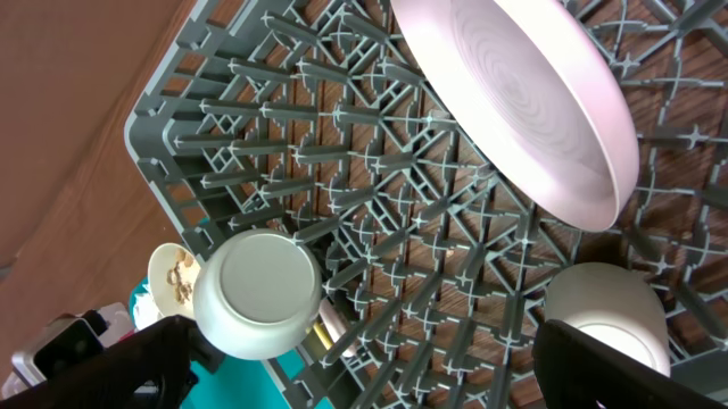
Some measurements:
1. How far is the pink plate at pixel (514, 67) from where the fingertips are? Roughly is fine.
0.23 metres
